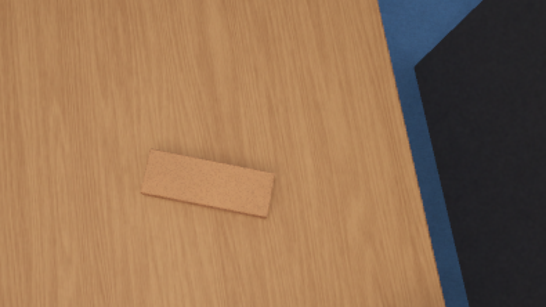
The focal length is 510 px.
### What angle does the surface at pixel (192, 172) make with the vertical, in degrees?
approx. 90°

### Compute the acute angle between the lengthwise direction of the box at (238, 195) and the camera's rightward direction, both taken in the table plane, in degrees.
approx. 10°

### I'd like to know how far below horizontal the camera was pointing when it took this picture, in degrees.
approx. 75°

